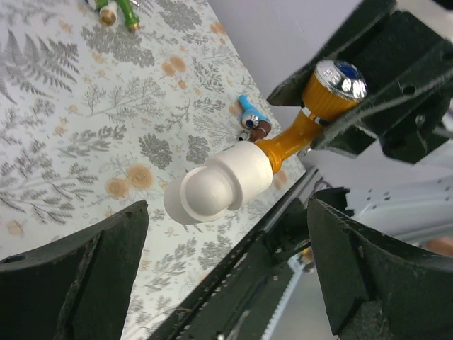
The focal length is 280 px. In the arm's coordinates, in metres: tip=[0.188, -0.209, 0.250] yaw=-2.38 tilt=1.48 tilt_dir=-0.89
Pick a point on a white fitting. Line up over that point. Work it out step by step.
White fitting: pixel (235, 175)
Spot straight below the gripper: (213, 213)
Offset right in the picture ≈ 0.001 m
Offset up in the picture ≈ 0.018 m
Picture right, in the arm's axes = (cos(yaw), sin(yaw)) = (cos(-2.38), sin(-2.38)) = (-0.724, -0.690)
Picture up, in the arm's axes = (-sin(yaw), cos(yaw)) = (0.690, -0.724)
Move = offset right × picture right + offset up × picture up = 0.001 × (-0.724, -0.690) + 0.018 × (0.690, -0.724) = (0.012, -0.014) m
Goal = tip + move = (0.188, -0.209) + (0.012, -0.014) = (0.200, -0.223) m
Distance to move = √(0.012² + (-0.014)²) = 0.018 m
Lined up already (within 0.02 m)? 0.018 < 0.02, so yes
